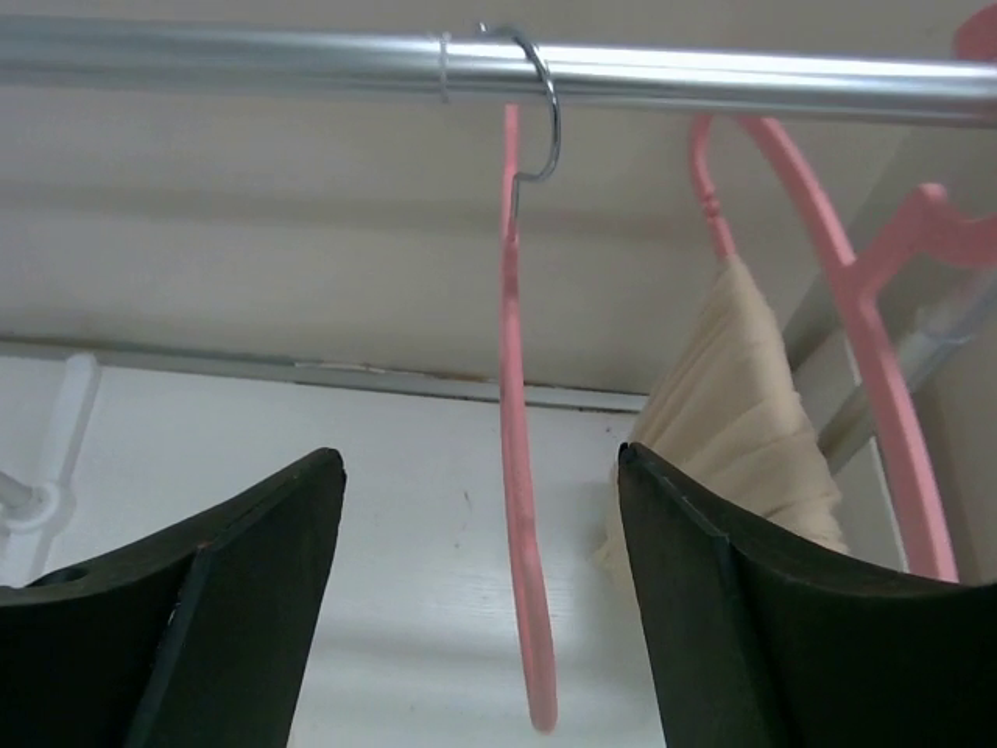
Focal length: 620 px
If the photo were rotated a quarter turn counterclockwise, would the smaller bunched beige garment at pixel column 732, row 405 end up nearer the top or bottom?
top

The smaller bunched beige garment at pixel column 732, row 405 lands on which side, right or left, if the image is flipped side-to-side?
left

